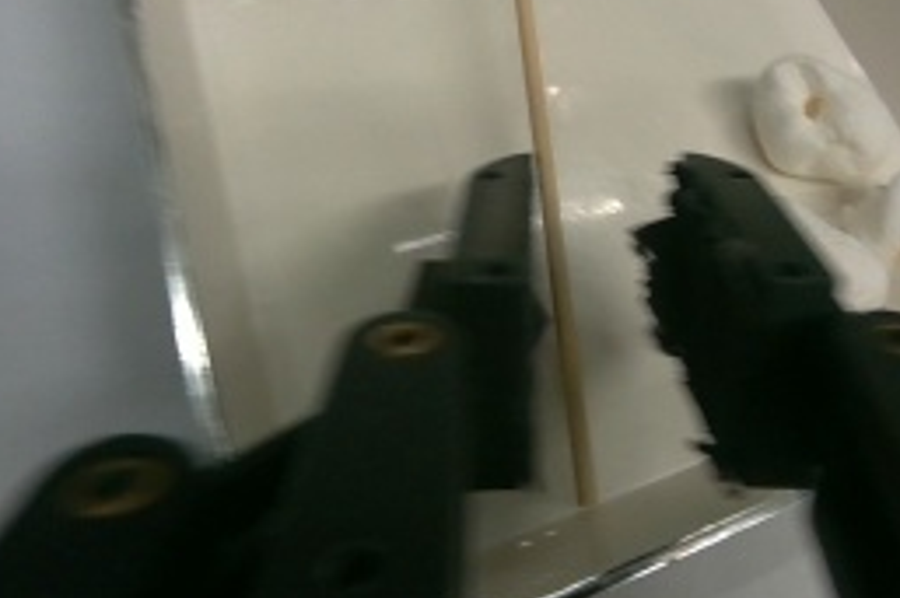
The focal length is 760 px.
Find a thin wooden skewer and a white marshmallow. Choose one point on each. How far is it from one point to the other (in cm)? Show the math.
Thin wooden skewer: pixel (569, 351), depth ≈ 11.2 cm
White marshmallow: pixel (828, 131), depth ≈ 13.6 cm
Offset in the image plane ≈ 5.9 cm
Depth offset = 13.6 - 11.2 = 2.4 cm
Straight-line distance = √(offset in the image plane² + depth offset²) = √(5.9² + 2.4²) = 6.4 cm
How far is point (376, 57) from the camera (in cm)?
12.8
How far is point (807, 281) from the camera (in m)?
0.07
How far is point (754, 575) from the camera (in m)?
0.11
